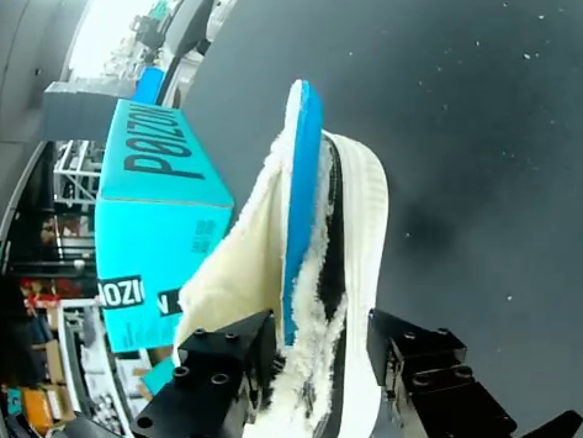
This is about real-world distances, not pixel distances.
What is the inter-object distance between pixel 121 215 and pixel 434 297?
268 mm

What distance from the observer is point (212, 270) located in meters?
0.133

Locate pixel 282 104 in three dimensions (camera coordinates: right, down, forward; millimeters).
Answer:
(-11, -115, 244)

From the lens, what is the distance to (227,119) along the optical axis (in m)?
0.334

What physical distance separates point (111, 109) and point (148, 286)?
61.14 inches

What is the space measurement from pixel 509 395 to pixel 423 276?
98 millimetres

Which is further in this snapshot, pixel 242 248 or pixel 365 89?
pixel 365 89

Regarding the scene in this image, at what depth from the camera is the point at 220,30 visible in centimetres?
43.9

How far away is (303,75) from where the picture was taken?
0.735 feet

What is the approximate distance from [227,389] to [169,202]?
8.45 inches

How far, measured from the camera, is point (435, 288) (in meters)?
0.130

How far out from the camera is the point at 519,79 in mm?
89

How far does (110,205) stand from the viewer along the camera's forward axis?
203mm

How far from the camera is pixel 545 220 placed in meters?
0.084

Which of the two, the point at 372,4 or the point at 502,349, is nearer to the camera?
the point at 502,349

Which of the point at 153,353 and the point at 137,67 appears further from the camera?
the point at 137,67

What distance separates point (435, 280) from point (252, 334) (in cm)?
10.6

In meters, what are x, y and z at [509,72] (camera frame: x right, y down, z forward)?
(0.124, -0.089, 0.094)

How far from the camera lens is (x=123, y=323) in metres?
0.283

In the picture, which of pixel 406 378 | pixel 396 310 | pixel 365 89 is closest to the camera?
pixel 406 378

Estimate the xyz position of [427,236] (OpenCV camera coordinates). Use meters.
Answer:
(0.078, 0.010, 0.136)

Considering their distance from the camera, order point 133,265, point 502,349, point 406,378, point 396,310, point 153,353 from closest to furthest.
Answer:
point 406,378, point 502,349, point 396,310, point 133,265, point 153,353

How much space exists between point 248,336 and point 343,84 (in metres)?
0.191
